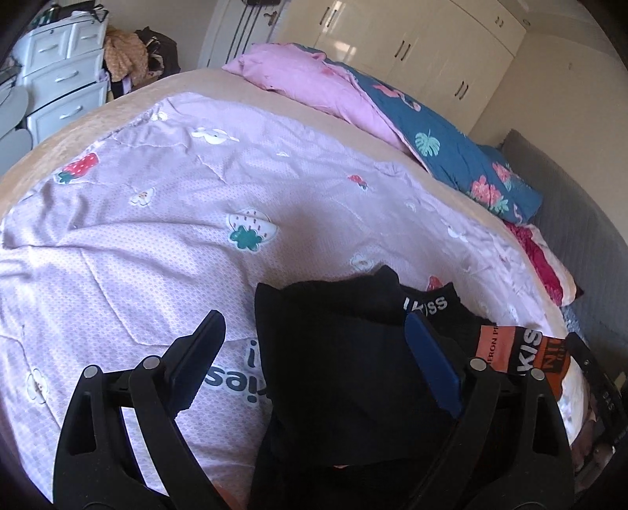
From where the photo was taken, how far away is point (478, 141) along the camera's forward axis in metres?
2.112

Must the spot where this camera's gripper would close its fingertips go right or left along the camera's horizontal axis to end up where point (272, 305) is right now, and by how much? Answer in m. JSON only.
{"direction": "left", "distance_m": 0.037}

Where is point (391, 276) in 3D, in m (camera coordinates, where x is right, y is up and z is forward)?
(0.099, -0.034, 0.295)

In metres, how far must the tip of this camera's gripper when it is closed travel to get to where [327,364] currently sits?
0.092

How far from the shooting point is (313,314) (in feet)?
0.724

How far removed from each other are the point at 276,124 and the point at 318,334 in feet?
1.369

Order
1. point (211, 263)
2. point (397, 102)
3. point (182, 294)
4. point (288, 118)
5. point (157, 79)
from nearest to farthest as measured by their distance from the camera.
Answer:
point (182, 294) → point (211, 263) → point (288, 118) → point (397, 102) → point (157, 79)

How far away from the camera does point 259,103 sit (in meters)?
0.674

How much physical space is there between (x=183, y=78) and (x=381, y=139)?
85.1 cm

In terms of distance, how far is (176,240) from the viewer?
0.209 meters

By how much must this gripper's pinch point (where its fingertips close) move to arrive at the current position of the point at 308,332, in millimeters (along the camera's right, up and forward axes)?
(-5, -39, 77)

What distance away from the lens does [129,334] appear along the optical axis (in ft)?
0.487

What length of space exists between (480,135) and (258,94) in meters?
2.621

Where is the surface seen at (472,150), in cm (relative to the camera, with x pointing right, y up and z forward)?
(70.1, 44.0, 83.6)

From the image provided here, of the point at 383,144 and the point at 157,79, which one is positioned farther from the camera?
the point at 157,79

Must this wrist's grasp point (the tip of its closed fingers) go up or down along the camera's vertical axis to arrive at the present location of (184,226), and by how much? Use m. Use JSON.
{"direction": "up", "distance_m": 0.058}

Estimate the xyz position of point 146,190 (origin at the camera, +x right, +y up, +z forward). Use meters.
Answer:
(-0.209, 0.075, 0.243)

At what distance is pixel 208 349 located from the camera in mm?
88

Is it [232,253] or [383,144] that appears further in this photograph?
[383,144]

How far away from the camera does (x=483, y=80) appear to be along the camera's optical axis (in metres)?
1.697

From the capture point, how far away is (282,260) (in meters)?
0.267

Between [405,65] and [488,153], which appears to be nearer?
[488,153]

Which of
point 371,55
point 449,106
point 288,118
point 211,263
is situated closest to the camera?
point 211,263

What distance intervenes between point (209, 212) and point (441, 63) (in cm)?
279.1

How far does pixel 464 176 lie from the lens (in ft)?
2.846

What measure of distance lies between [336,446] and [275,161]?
1.332ft
